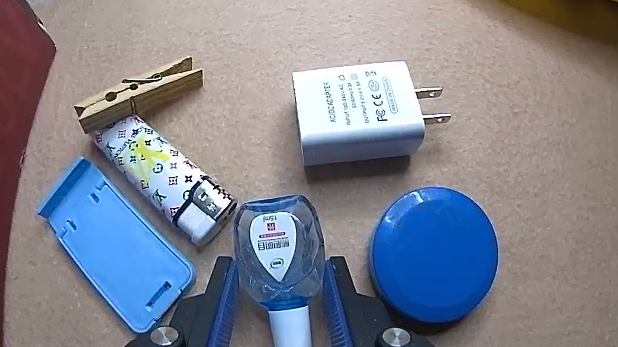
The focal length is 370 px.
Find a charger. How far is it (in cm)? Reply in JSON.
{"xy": [358, 112], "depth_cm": 13.0}
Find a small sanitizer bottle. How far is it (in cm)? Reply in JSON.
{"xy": [279, 257], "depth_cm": 11.1}
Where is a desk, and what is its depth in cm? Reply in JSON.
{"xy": [544, 236], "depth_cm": 12.8}
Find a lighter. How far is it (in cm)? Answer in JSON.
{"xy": [160, 171], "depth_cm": 14.2}
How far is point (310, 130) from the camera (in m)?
0.129
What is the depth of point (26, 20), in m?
0.155
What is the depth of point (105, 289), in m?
0.133
